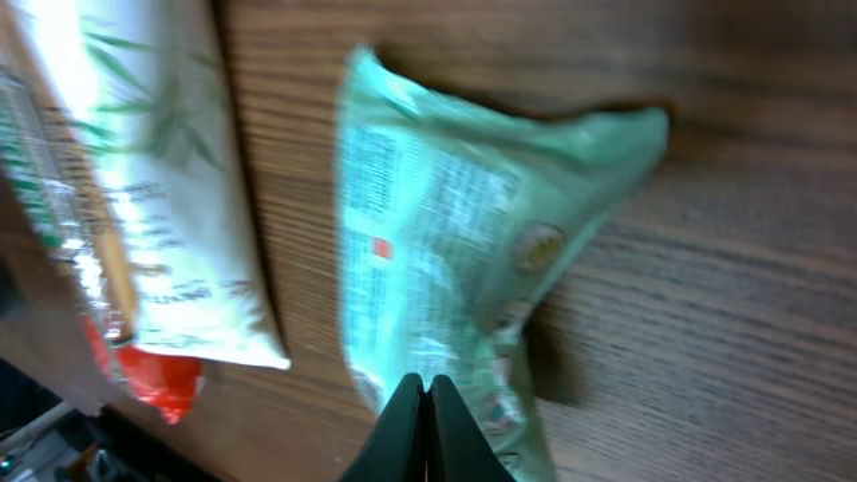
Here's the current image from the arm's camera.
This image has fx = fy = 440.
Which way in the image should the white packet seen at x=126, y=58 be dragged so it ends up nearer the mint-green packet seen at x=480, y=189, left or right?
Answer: right
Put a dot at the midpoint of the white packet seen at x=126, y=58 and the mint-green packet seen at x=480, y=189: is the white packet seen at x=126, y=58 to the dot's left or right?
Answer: left
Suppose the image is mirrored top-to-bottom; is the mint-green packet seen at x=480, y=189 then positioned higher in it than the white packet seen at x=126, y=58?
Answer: yes
